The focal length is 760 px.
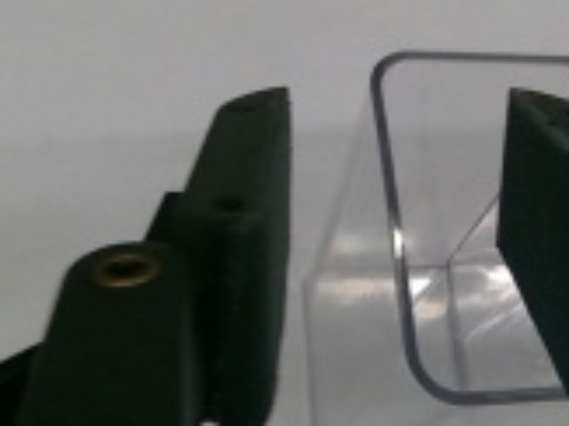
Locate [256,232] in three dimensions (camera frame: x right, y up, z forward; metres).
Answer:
(-0.003, -0.002, 0.081)

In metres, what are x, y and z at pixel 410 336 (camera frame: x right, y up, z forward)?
(0.019, -0.018, 0.114)

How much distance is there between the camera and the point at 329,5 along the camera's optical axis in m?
0.265

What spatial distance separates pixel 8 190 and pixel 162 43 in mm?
69

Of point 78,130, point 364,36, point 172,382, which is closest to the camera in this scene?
point 172,382

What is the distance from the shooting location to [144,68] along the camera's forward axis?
24.8 cm

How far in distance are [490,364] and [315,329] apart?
51 mm

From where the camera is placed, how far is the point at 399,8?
266mm

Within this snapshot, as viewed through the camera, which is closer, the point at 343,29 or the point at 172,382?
the point at 172,382

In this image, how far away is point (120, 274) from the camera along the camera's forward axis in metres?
0.077

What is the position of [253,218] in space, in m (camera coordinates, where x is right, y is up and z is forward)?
(-0.003, 0.000, 0.081)

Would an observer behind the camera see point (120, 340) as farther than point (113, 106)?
No

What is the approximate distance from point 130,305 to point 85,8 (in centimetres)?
20.8

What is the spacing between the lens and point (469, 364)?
215 mm

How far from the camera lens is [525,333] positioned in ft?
0.720

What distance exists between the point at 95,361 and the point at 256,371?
24mm

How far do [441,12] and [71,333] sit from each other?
0.750 feet

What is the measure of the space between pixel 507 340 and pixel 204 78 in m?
0.125

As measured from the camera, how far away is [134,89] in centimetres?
24.4

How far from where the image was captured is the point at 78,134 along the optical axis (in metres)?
0.235

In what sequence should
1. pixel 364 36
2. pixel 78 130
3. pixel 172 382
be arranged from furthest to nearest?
pixel 364 36
pixel 78 130
pixel 172 382

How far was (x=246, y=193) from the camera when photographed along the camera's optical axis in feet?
0.278
